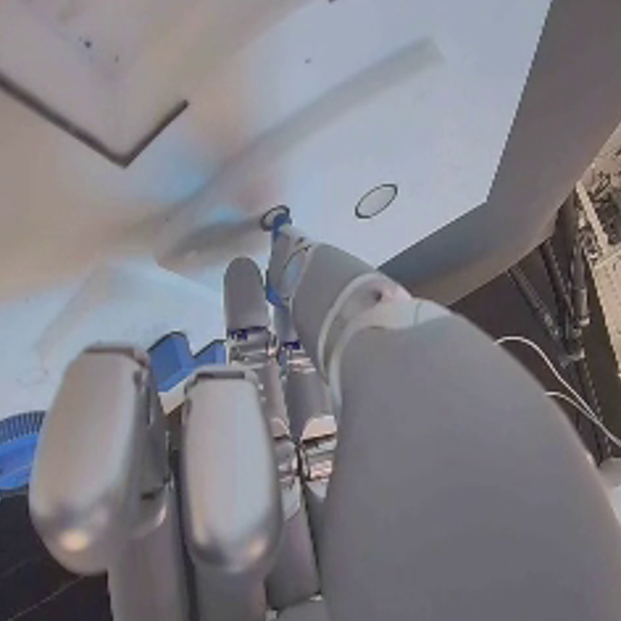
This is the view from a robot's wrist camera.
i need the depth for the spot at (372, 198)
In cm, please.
Approximately 16.5 cm.
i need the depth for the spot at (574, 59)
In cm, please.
Approximately 12.6 cm.
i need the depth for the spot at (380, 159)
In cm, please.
Approximately 14.2 cm.
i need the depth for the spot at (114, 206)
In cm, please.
Approximately 10.0 cm.
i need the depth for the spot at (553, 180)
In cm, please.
Approximately 27.6 cm.
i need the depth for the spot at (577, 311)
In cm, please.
Approximately 55.6 cm.
